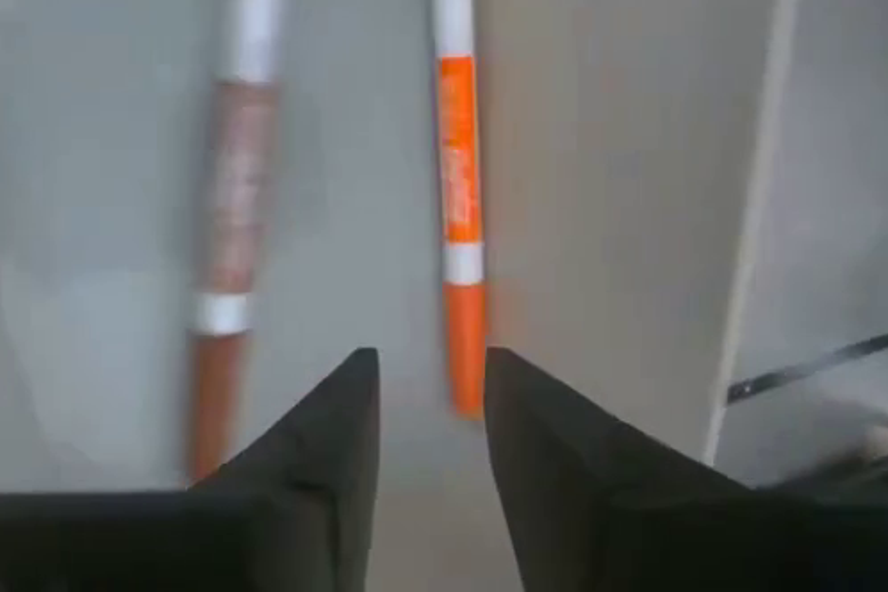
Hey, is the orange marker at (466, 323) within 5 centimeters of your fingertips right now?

no

